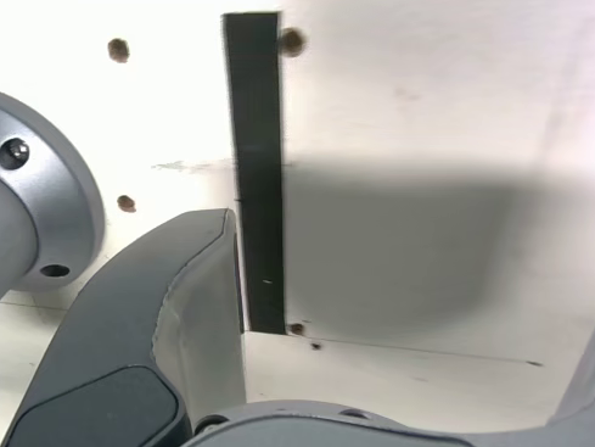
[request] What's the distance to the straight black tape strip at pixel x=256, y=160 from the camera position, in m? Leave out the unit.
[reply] 0.190
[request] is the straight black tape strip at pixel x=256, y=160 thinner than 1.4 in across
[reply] Yes
